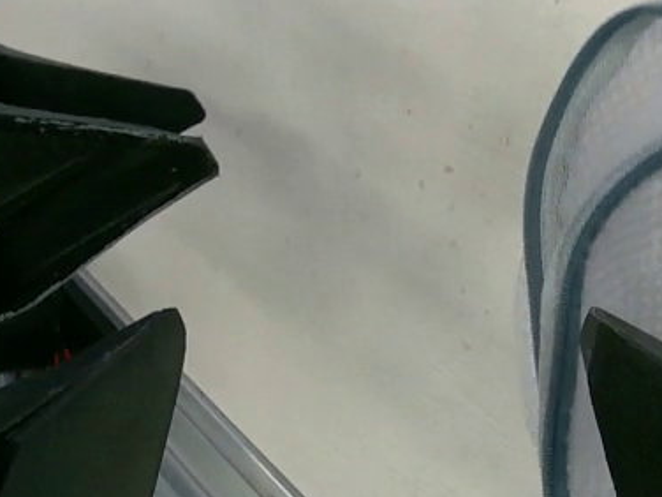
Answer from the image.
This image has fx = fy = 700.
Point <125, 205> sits 20.8 centimeters from the camera.
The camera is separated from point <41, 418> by 9.1 centimeters.
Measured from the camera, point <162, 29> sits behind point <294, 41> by 7.2 centimeters.
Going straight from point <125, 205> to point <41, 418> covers 12.4 centimeters.
